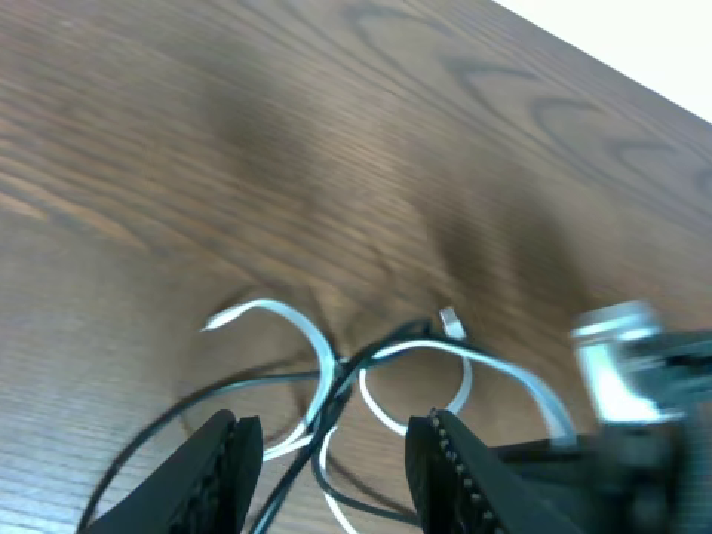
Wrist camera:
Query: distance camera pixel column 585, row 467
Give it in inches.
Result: 8.0
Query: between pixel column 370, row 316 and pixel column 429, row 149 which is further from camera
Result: pixel column 429, row 149
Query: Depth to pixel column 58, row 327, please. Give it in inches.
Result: 10.7
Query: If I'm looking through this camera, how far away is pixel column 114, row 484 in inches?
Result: 10.6
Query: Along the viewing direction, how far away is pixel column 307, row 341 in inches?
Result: 13.1
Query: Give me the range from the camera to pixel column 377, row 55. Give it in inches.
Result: 16.2
